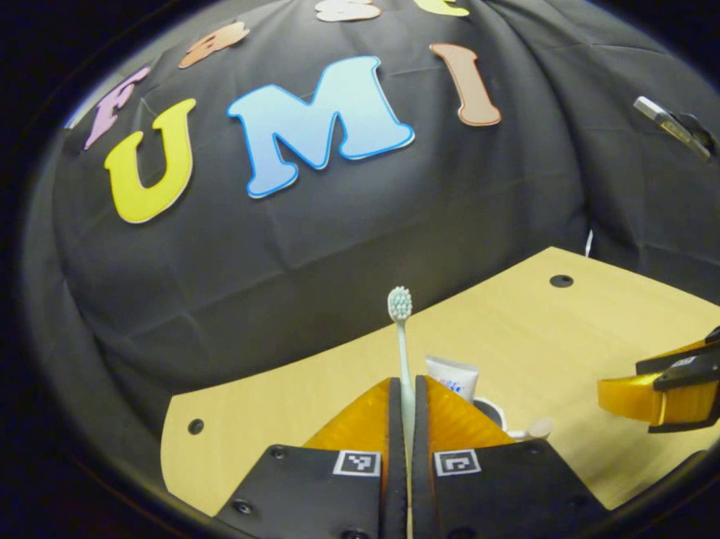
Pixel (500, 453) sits 4.9 centimetres from the camera.
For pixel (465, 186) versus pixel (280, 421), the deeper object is pixel (465, 186).
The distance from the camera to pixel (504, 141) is 43.6 centimetres.
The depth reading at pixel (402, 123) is 41.0 centimetres.
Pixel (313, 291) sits 49.6 centimetres from the camera.
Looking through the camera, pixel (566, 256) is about 51.4 centimetres away.
